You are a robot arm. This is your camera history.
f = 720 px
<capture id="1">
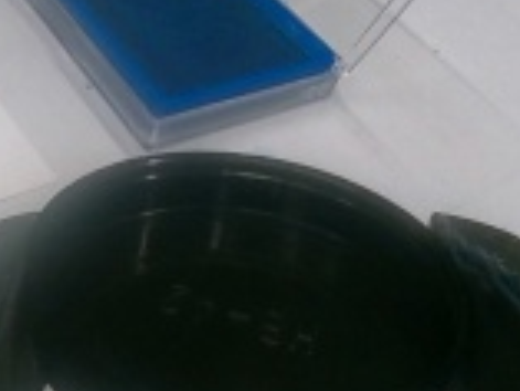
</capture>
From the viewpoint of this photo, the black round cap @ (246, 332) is 8.1 centimeters away.
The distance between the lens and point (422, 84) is 31.4 centimeters.
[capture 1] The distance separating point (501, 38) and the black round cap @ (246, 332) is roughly 31.9 centimeters.
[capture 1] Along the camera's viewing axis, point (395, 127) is 28.7 centimeters out.
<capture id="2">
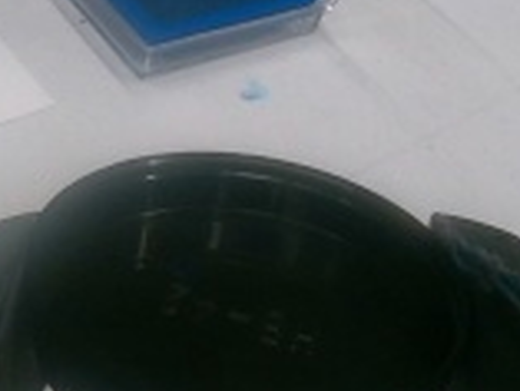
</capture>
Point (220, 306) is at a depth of 8.6 centimeters.
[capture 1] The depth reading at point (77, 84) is 24.5 centimeters.
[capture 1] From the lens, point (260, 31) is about 27.4 centimeters away.
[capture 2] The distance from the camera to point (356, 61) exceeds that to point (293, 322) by 20.8 centimeters.
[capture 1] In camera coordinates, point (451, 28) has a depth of 35.6 centimeters.
